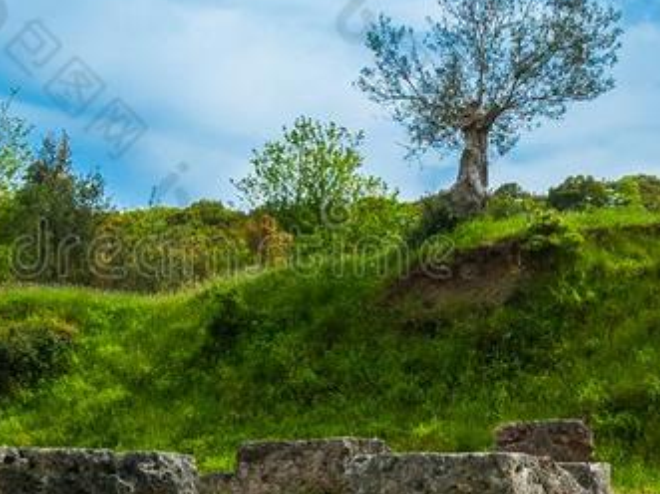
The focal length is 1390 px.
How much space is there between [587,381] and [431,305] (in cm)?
531

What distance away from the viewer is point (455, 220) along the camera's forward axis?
115 ft

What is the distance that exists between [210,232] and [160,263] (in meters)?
12.0

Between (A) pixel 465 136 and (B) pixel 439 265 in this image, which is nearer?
(B) pixel 439 265

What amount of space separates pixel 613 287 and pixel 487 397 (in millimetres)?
4728

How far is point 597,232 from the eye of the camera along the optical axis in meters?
31.6

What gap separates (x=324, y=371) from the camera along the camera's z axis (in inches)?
1108

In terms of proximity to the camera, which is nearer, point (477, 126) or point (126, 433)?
point (126, 433)

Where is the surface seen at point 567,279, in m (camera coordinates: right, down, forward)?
(4.95, 0.69, 29.43)

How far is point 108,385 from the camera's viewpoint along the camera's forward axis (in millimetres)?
29653

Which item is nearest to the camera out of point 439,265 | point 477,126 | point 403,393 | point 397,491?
point 397,491

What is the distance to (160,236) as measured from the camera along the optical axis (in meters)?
55.1

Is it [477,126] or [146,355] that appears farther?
[477,126]

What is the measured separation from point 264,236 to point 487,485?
49648mm

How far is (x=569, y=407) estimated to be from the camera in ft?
80.5

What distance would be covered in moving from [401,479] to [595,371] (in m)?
18.6

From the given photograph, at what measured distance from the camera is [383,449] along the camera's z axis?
13.1 m

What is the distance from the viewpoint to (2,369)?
99.2 feet

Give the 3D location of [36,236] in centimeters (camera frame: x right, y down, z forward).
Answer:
(-1053, -39, 4929)

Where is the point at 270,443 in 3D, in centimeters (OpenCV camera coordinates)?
(-57, 187, 1321)

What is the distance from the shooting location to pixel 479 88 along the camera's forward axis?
40.6 m

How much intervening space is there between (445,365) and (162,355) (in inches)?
269

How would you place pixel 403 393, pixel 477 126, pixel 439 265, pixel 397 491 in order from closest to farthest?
1. pixel 397 491
2. pixel 403 393
3. pixel 439 265
4. pixel 477 126
